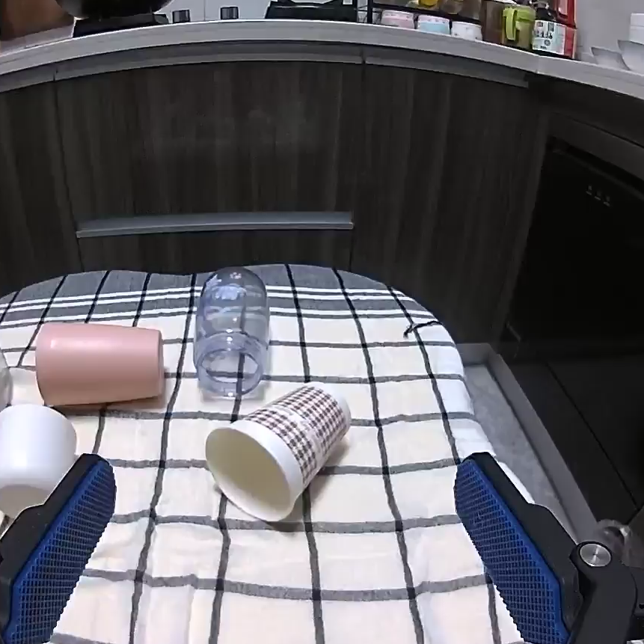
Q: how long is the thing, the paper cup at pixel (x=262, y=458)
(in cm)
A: 10
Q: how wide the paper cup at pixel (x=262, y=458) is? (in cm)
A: 6
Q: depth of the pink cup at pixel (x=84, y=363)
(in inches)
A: 14
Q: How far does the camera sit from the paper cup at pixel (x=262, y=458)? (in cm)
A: 27
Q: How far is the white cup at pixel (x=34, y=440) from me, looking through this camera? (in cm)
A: 27
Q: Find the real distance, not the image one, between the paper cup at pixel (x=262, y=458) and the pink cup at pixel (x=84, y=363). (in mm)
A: 177
